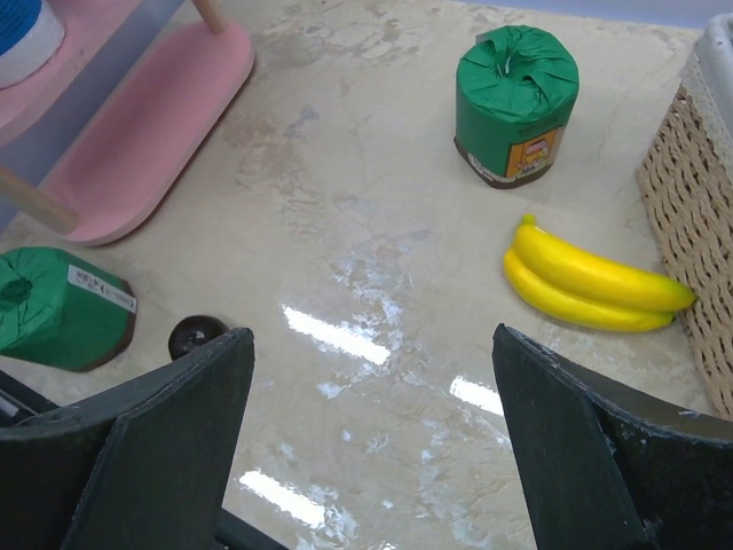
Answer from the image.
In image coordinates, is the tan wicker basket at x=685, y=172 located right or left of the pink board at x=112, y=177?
right
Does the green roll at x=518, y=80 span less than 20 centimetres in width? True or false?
true
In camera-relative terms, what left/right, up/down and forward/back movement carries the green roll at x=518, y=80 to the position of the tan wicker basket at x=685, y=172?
12.7 centimetres to the right, then 9.6 centimetres down, then 4.4 centimetres back
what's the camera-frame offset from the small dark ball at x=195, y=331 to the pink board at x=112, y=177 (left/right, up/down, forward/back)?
17.0 centimetres to the left, then 18.8 centimetres up, then 14.7 centimetres forward
